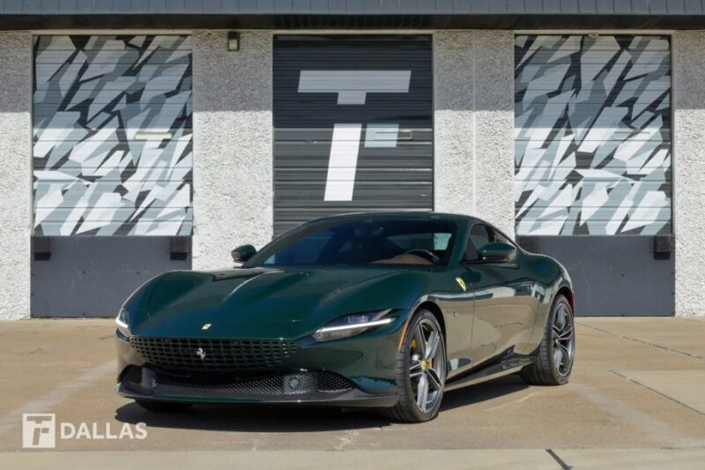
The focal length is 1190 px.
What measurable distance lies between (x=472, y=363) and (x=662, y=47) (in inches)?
382

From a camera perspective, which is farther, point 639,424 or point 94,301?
point 94,301

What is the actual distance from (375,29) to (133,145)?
3.57m

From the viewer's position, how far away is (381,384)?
650 centimetres

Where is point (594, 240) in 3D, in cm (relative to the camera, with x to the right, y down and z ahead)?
(324, 7, 1591)

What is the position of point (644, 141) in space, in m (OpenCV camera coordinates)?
(3.95, -1.26, 16.06)

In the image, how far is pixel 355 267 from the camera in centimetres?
745

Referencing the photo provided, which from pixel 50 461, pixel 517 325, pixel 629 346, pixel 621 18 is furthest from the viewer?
pixel 621 18

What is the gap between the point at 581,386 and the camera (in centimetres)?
883

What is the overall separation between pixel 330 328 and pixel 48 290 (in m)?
9.98

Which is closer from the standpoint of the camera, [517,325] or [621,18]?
[517,325]

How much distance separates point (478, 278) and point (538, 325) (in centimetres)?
107

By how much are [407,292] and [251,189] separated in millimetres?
9204

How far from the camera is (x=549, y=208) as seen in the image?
16.0m

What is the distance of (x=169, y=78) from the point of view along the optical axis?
625 inches

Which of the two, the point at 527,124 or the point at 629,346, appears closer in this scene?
the point at 629,346

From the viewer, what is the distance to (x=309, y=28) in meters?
15.7

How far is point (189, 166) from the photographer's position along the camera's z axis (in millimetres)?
15828

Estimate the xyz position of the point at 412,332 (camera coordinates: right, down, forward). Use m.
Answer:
(0.34, 0.55, 6.73)

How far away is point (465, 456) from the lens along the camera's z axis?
19.4ft

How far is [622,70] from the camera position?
1608 centimetres

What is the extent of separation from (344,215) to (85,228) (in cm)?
801

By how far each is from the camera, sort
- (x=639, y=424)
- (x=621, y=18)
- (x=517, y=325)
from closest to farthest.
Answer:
1. (x=639, y=424)
2. (x=517, y=325)
3. (x=621, y=18)
